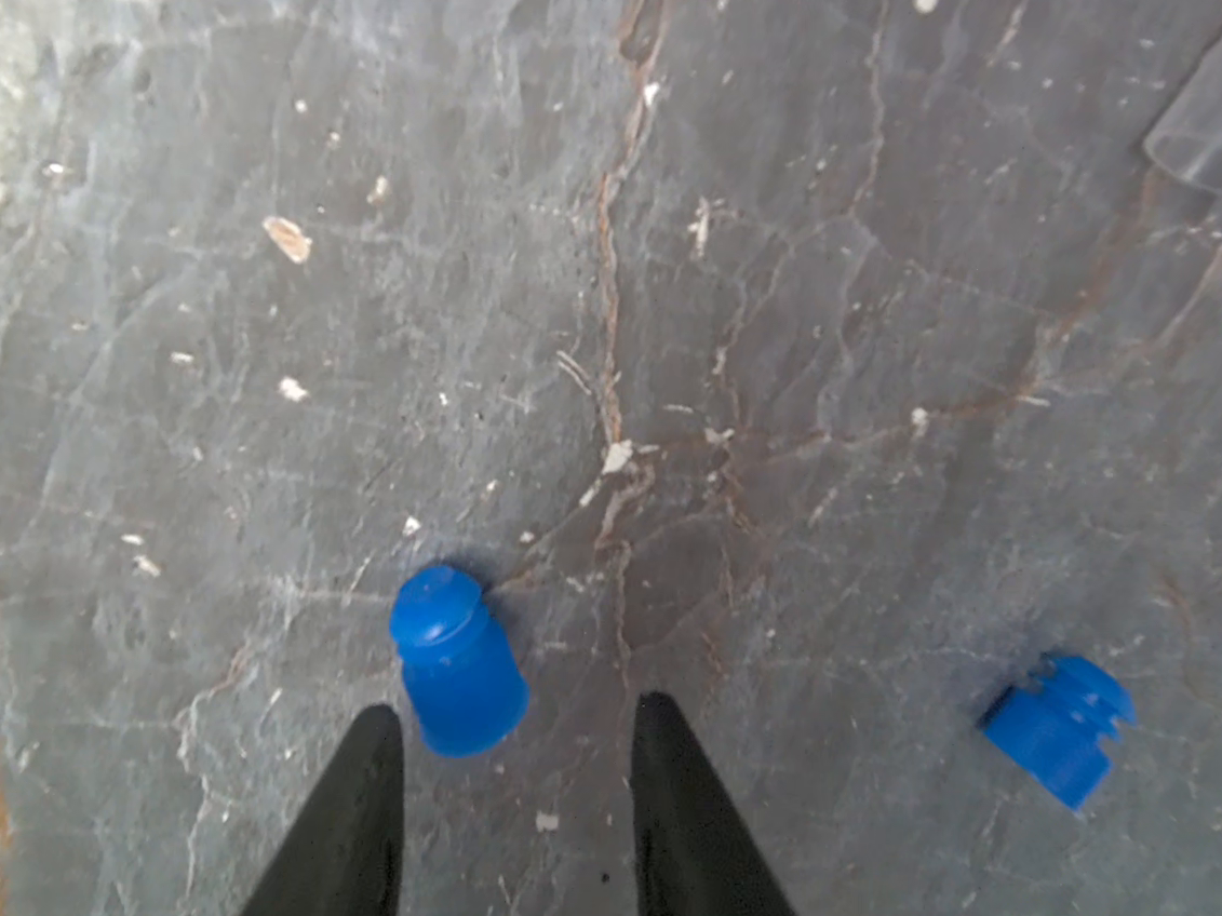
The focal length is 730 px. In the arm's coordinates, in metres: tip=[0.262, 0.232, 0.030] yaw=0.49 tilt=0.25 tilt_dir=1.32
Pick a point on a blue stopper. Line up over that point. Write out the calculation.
Blue stopper: at (469, 696)
Spot straight below the gripper: (496, 694)
Error right in the image ≈ -0.004 m
Error up in the image ≈ 0.001 m
Image right, in the arm's axes = (cos(yaw), sin(yaw)) = (cos(0.49), sin(0.49)) = (0.882, 0.471)
Image up, in the arm's axes = (-sin(yaw), cos(yaw)) = (-0.471, 0.882)
Move = error right × image right + error up × image up = -0.004 × (0.882, 0.471) + 0.001 × (-0.471, 0.882) = (-0.004, -0.001) m
Target = tip + move = (0.262, 0.232) + (-0.004, -0.001) = (0.258, 0.231) m
Length of the move = √((-0.004)² + (-0.001)²) = 0.004 m
Lined up before the move (within 0.02 m)? 0.004 < 0.02, so yes
